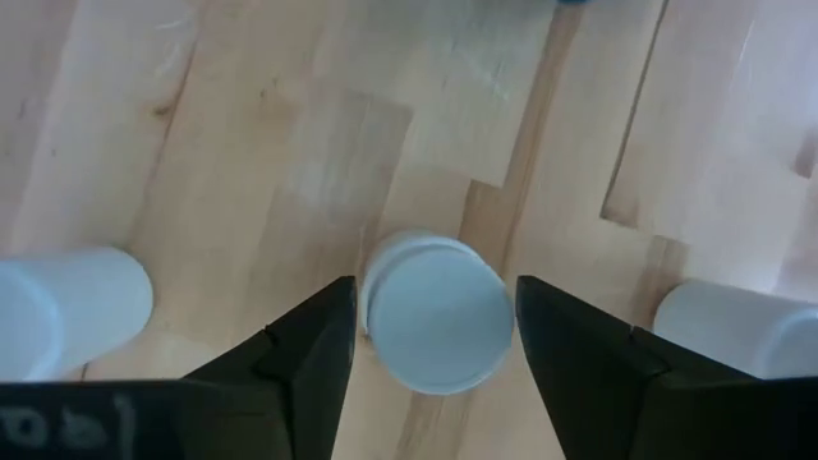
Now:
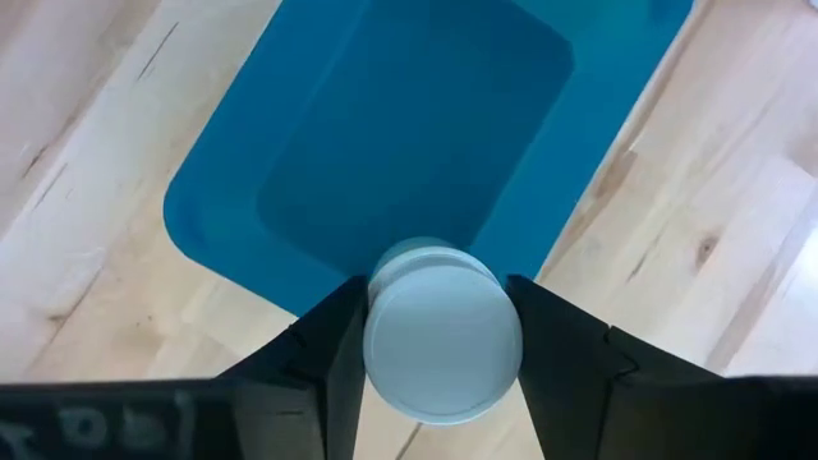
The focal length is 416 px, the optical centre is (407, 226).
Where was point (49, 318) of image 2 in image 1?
[155, 113]
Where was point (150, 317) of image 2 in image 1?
[274, 80]
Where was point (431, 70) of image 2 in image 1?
out of view
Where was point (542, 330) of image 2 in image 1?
on the gripper
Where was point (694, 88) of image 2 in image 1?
out of view
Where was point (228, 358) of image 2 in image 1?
[380, 107]
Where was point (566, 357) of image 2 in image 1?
on the gripper
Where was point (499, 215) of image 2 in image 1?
out of view
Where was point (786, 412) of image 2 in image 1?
on the gripper
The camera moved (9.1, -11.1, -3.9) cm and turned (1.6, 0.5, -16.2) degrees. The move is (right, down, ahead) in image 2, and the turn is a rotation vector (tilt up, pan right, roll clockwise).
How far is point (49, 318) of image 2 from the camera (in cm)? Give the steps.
Same point in image 1: (155, 113)
Lens distortion: small
Corrected for the turn = (155, 113) rotated by (-1.6, -0.5, 16.2) degrees = (192, 59)
Disparity in y = 59 - 318 = -259 px
Pixels from centre = 59 - 226 = -167 px
Depth = (focal length * move down - pixels from centre * move ahead) / disparity = (416 * (-11.1) - (-167) * (-3.9)) / (-259) = (-4617.6 - 651.3) / (-259) = -5268.9 / (-259) = 20.3 cm
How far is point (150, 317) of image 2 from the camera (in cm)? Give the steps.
Same point in image 1: (274, 80)
Lens distortion: small
Corrected for the turn = (274, 80) rotated by (-1.6, -0.5, 16.2) degrees = (316, 61)
Disparity in y = 61 - 317 = -256 px
Pixels from centre = 61 - 226 = -165 px
Depth = (focal length * move down - pixels from centre * move ahead) / disparity = (416 * (-11.1) - (-165) * (-3.9)) / (-256) = (-4617.6 - 643.5) / (-256) = -5261.1 / (-256) = 20.6 cm
